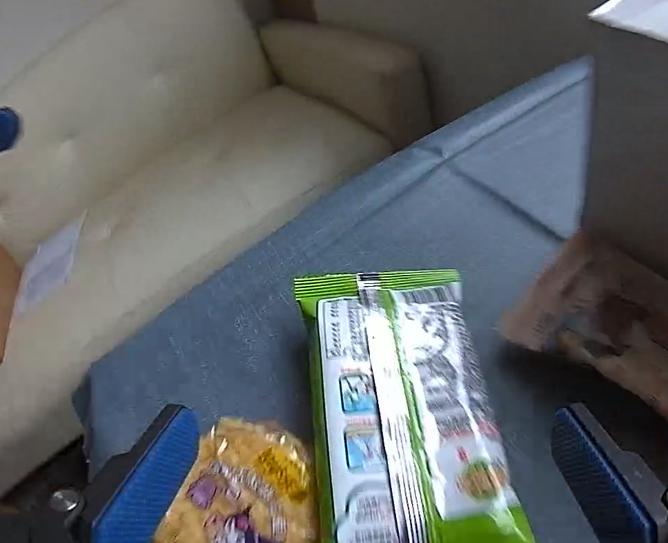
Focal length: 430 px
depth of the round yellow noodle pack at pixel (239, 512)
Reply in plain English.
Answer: Maybe 142mm.
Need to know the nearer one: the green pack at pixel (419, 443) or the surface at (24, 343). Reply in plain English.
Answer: Going with the green pack at pixel (419, 443).
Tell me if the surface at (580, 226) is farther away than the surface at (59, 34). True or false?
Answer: False
